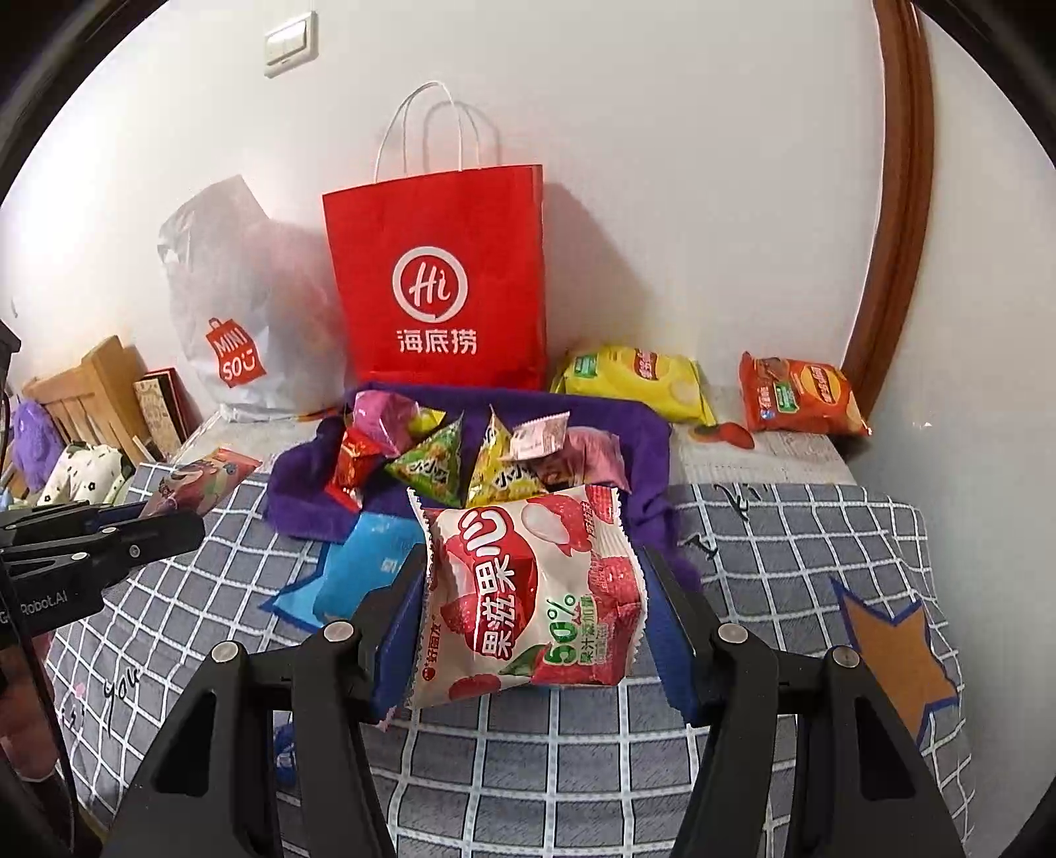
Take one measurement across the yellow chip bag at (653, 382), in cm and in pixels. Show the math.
Physical size ≈ 16.4 cm
Opposite edges: (567, 361), (703, 395)
Size in pixels = sqrt((703 - 567)^2 + (395 - 361)^2) = 140 px
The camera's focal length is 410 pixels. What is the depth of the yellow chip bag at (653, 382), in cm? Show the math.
Depth = focal length * physical size / size in pixels = 410 * 16.4 / 140 = 48.0 cm
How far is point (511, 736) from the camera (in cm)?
19.8
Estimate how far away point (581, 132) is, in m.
0.347
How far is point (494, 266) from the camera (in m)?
0.361
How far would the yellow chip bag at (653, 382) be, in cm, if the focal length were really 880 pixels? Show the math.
Depth = focal length * physical size / size in pixels = 880 * 16.4 / 140 = 103.1 cm
